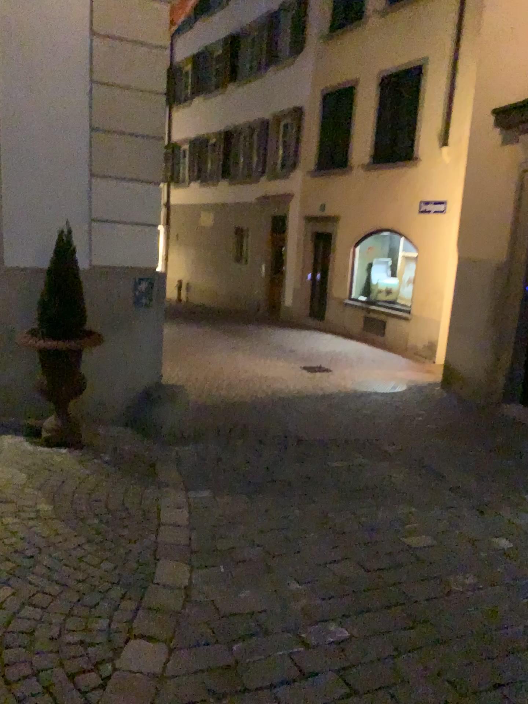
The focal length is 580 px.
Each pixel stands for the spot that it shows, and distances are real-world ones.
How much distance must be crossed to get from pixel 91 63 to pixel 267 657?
384 centimetres

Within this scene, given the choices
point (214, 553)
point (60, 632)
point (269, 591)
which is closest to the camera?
point (60, 632)

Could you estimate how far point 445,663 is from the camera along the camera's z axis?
2102 millimetres

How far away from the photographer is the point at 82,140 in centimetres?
414

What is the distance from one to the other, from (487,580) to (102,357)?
3067 mm

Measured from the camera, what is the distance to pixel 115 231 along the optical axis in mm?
4363

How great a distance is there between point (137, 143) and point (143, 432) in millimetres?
2157

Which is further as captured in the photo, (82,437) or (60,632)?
(82,437)

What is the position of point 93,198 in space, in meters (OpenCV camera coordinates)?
(-1.23, -1.06, 4.24)

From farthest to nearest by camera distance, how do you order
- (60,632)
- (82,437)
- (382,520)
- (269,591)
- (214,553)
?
(82,437), (382,520), (214,553), (269,591), (60,632)

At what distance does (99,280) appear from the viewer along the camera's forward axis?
14.3ft

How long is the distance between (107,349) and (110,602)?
250cm

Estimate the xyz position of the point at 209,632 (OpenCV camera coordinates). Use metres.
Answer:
(-0.20, 1.08, 2.19)

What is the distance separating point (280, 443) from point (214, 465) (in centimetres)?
79

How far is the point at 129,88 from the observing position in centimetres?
418

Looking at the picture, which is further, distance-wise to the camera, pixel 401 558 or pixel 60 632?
pixel 401 558

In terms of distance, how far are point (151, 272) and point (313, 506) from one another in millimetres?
2216

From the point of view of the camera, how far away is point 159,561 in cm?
263

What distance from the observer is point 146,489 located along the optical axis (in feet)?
11.2

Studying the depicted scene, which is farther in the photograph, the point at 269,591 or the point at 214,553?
the point at 214,553

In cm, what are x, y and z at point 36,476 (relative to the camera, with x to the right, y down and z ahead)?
(-128, 74, 329)

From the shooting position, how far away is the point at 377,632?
88.5 inches

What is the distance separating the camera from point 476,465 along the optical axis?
14.2ft
